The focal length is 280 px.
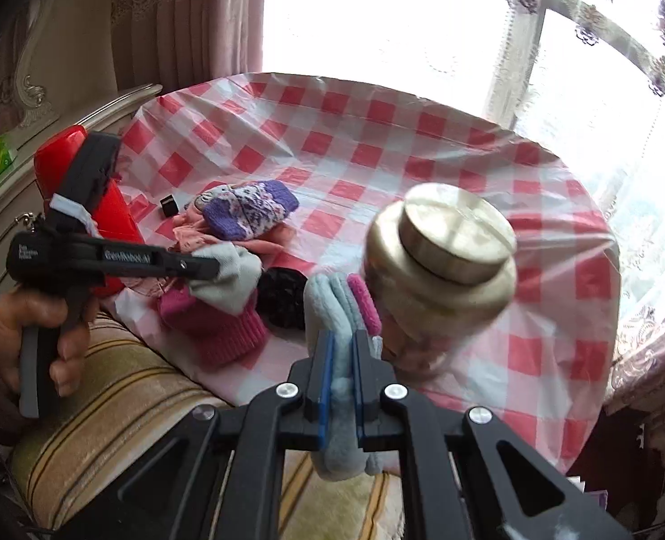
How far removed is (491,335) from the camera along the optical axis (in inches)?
12.15

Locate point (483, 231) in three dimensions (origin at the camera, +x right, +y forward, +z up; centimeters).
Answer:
(11.0, 17.9, 2.8)

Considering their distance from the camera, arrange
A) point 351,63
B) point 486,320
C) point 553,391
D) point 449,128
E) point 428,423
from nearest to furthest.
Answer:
point 428,423 < point 486,320 < point 553,391 < point 449,128 < point 351,63

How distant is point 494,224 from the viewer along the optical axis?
0.607ft

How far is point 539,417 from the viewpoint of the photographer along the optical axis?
22.8cm

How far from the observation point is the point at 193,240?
304 mm

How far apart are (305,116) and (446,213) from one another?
51.8 cm

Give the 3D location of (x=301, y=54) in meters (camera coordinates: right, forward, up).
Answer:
(-0.091, 0.574, 0.576)

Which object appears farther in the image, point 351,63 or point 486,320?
point 351,63

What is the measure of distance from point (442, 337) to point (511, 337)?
18.0cm

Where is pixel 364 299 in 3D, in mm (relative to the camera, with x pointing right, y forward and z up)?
(17, 143, -15)

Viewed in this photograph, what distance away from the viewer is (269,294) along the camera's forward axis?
29.8 centimetres

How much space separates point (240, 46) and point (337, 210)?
0.56m

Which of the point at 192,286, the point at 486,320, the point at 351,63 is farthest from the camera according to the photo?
the point at 351,63

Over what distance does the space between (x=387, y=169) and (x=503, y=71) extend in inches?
14.87

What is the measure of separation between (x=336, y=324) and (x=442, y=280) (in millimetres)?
92

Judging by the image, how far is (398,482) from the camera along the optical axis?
0.20 m

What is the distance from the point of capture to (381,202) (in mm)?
481

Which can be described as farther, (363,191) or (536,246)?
(363,191)

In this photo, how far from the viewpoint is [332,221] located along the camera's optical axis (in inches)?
17.07

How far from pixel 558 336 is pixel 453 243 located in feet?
0.88

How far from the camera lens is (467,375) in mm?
274

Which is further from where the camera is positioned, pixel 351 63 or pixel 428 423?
pixel 351 63
